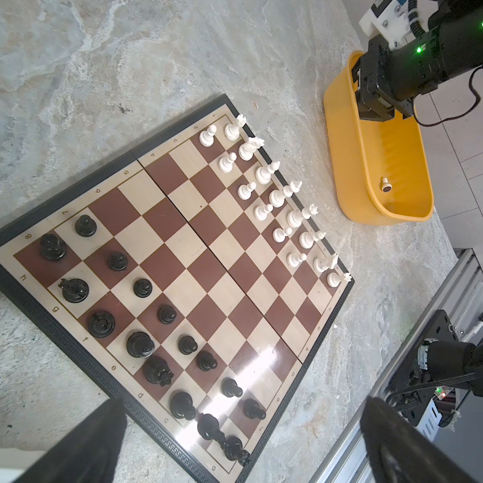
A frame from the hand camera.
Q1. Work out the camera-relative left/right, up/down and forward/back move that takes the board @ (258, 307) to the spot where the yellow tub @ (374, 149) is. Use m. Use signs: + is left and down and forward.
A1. -0.221, -0.235, +0.193

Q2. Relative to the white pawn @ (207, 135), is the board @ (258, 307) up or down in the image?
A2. down

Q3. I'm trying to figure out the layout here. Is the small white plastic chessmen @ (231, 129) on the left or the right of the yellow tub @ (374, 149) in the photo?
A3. left

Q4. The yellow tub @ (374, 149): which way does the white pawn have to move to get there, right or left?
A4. right

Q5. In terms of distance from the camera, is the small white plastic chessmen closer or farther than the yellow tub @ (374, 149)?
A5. closer

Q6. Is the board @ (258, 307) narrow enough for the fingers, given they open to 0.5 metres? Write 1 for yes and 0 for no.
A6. 1

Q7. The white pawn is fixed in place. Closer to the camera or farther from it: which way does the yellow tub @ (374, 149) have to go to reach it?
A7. closer

